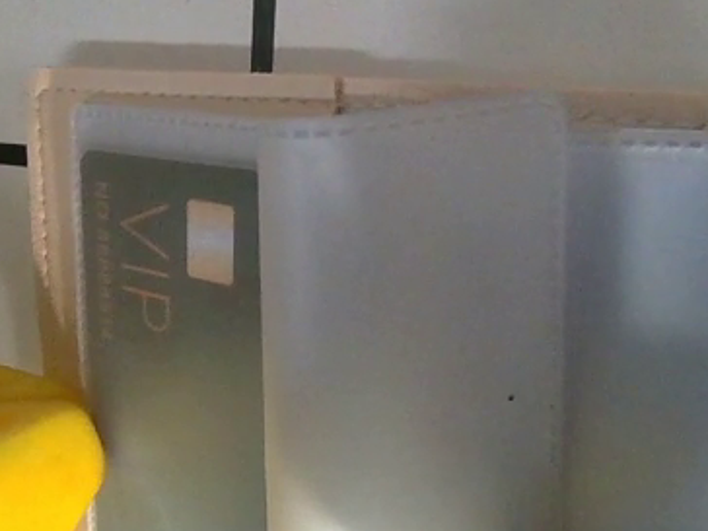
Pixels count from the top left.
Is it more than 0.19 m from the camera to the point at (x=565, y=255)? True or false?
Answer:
False.
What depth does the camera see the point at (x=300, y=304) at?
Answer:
I'd say 0.081 m.
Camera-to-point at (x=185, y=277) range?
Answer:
Maybe 0.108 m.
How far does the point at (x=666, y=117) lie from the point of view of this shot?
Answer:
Looks like 0.085 m.
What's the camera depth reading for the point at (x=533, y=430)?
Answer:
It's 0.086 m away.
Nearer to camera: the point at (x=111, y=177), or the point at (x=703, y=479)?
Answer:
The closer one is the point at (x=703, y=479).
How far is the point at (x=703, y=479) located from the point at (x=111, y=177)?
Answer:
It's about 0.088 m.
